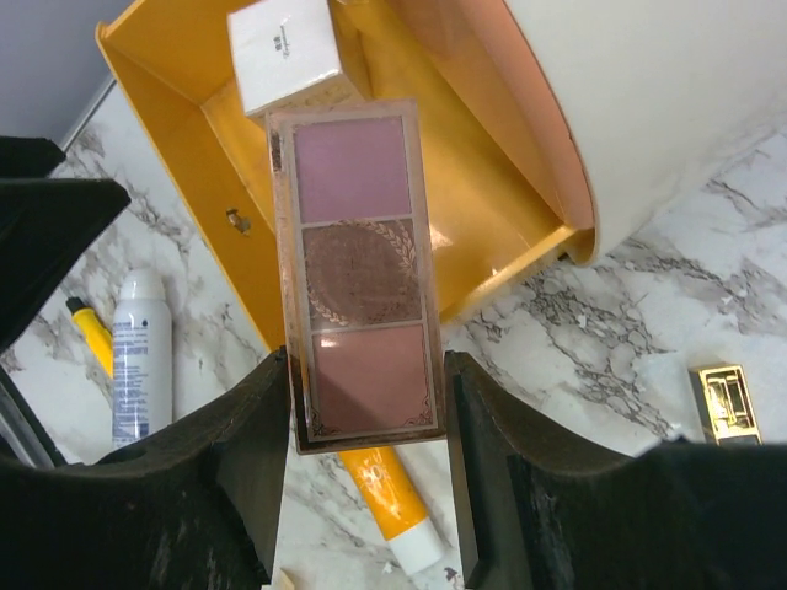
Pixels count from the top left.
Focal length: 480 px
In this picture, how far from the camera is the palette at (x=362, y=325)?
about 14.2 centimetres
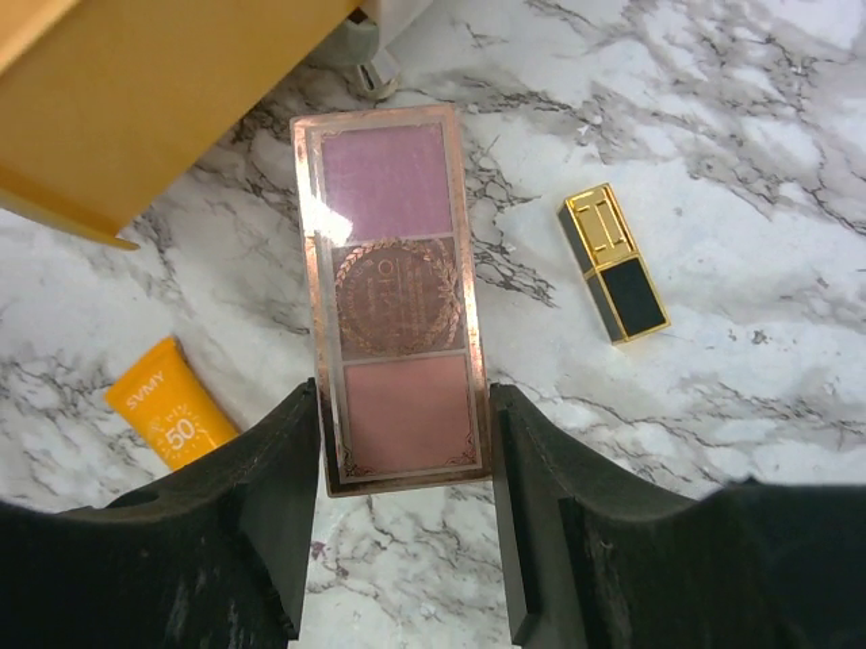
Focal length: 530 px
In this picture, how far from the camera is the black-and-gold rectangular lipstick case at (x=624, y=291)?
about 24.8 centimetres
